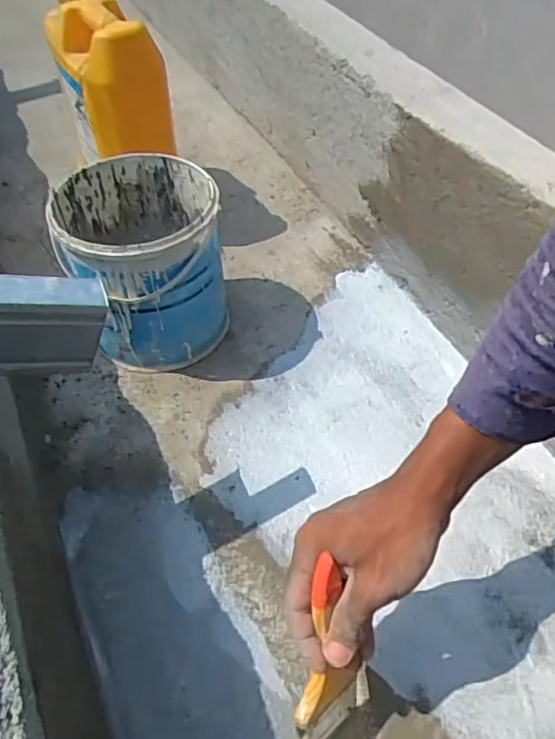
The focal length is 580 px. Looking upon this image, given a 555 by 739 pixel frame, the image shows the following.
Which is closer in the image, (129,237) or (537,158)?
(537,158)

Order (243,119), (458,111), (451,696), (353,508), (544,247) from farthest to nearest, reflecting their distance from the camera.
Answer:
(243,119)
(458,111)
(451,696)
(353,508)
(544,247)

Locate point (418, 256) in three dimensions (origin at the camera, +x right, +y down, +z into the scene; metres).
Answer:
(0.175, -0.140, 0.727)

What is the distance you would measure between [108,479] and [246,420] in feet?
0.528

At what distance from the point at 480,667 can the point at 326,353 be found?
1.227 ft

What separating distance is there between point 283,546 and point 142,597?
13.9 centimetres

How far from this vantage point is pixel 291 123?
2.969 feet

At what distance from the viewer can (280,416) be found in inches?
26.30

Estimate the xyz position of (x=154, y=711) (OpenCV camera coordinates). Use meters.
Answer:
(-0.100, 0.279, 0.476)

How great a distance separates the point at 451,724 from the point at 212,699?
19.7cm

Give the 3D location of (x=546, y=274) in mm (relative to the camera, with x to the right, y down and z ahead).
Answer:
(156, -55, 339)

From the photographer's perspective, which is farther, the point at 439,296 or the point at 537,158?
the point at 439,296

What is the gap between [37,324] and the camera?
15.98 inches

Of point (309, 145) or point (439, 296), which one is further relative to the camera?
point (309, 145)

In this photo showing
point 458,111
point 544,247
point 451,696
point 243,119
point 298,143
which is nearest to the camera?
point 544,247

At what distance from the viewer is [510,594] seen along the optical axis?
541 millimetres

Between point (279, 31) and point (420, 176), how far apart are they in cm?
35.2

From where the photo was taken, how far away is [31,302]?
39.4cm

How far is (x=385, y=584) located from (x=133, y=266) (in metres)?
0.380

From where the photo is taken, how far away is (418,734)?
0.473 m

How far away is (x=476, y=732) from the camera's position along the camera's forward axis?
47.4cm

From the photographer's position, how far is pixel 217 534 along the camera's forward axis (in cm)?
57.9

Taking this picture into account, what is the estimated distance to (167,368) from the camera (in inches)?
27.64
